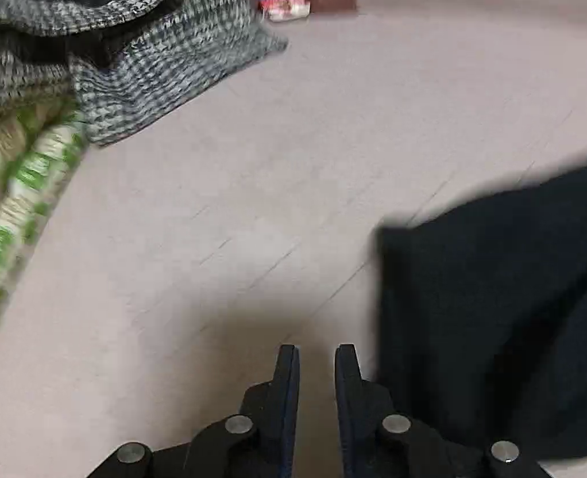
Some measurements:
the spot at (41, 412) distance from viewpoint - 16.1 cm
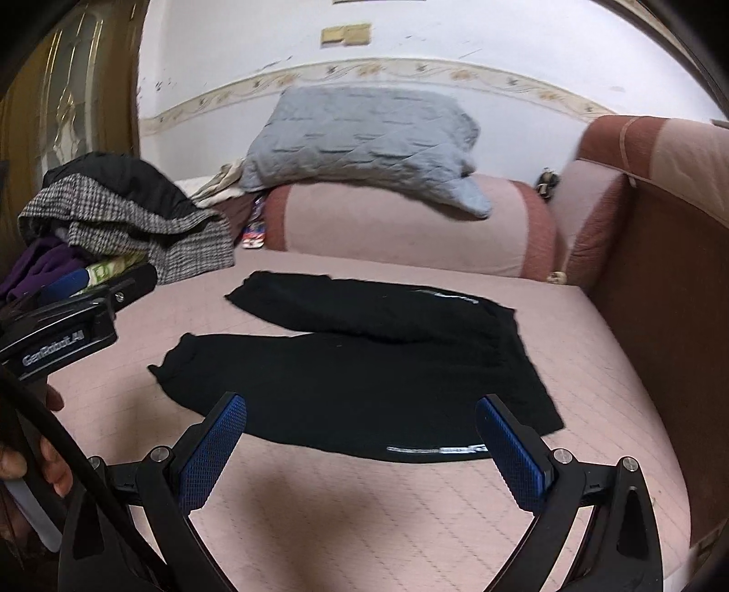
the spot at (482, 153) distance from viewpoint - 76.0 cm
